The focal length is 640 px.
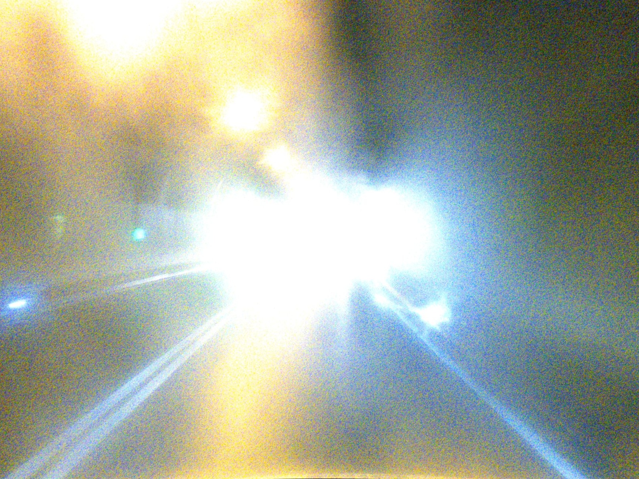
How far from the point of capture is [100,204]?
2014 centimetres

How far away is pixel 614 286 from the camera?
24.8 feet

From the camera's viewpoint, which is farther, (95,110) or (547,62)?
(95,110)

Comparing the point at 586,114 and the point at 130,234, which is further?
the point at 130,234

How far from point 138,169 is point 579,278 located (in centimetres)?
1828

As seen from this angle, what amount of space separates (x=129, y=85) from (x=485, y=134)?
28.1 ft

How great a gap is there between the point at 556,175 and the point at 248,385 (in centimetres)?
557

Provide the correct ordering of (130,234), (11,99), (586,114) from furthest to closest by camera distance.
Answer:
(130,234), (11,99), (586,114)

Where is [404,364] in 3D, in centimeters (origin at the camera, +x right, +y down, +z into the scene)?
(103, 145, 786)

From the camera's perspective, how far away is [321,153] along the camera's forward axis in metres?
29.5

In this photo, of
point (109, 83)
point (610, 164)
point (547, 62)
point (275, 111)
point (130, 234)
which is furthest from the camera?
point (130, 234)

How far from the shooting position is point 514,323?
33.9 feet

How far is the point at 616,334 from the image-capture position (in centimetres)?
723

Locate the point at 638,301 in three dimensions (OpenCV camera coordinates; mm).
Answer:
(3397, 632, 6838)

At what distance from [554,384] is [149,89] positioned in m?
12.8

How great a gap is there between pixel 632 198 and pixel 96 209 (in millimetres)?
16737

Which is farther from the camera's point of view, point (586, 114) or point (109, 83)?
point (109, 83)

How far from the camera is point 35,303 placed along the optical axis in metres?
12.9

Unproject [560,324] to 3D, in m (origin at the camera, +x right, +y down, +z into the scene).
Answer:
(3.31, 1.12, 8.85)

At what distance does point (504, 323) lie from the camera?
10.4 meters

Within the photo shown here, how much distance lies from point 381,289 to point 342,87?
5.88 m

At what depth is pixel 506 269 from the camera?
464 inches

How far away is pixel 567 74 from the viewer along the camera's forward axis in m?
8.49
